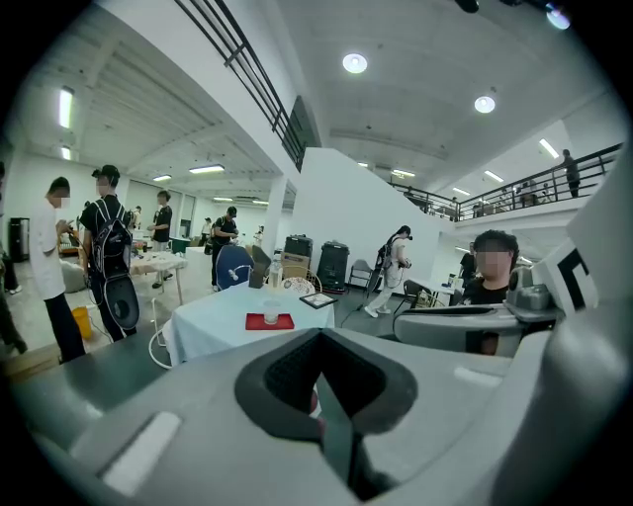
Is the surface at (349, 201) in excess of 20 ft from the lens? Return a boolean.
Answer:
false
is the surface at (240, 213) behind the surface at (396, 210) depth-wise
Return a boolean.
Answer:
true
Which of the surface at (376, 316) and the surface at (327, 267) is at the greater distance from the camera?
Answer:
the surface at (327, 267)
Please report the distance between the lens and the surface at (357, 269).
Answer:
10.8 ft
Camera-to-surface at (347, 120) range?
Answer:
13.2 ft
